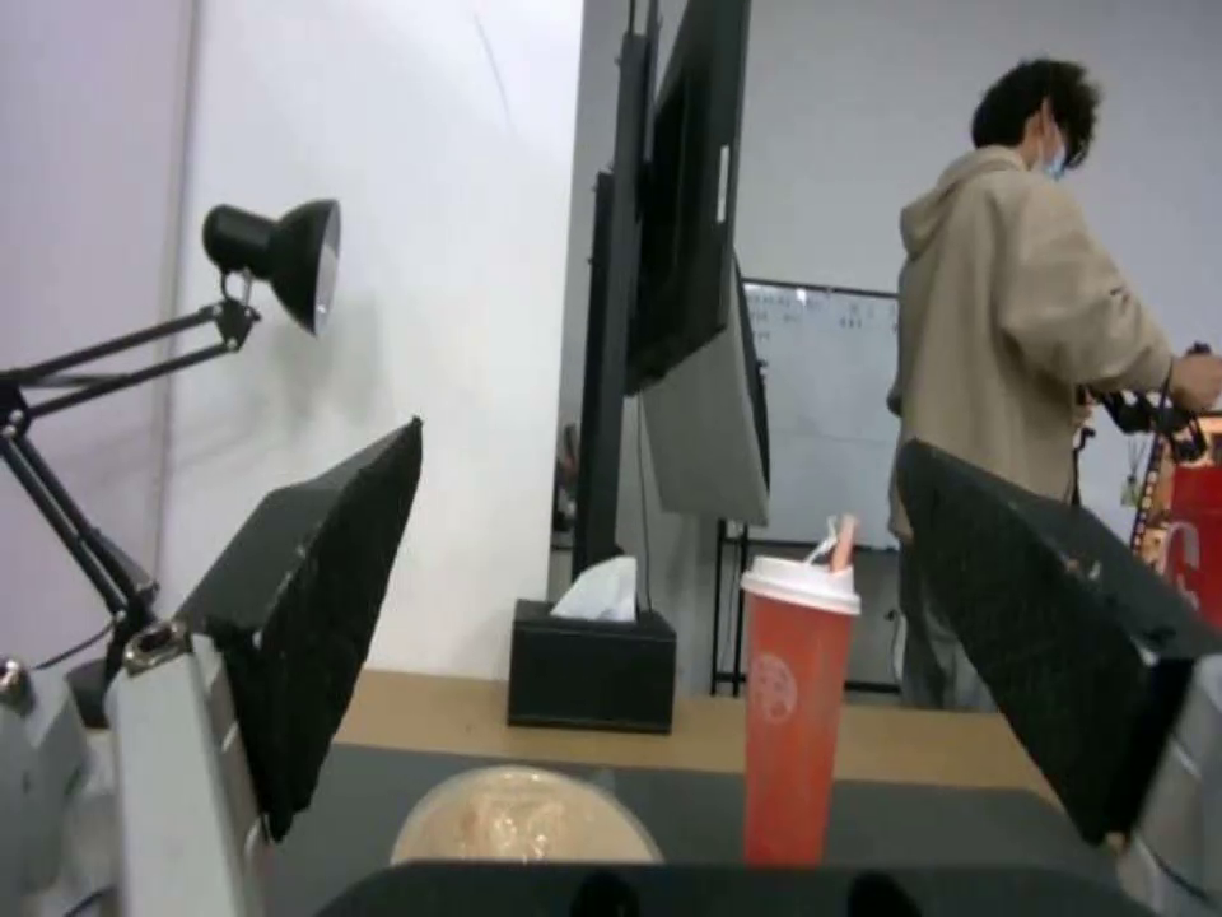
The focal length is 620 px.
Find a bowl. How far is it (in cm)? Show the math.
Location: (523, 815)
Endpoints: (408, 815), (632, 812)
Apparent span = √((632 − 408)² + (815 − 812)²) = 224 px
True span ≈ 14.2 cm
Distance from the camera = focal length × true span / apparent span = 620 × 14.2 / 224 = 39.3 cm
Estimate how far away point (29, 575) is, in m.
0.795
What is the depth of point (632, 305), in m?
1.110
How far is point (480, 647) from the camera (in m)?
0.861
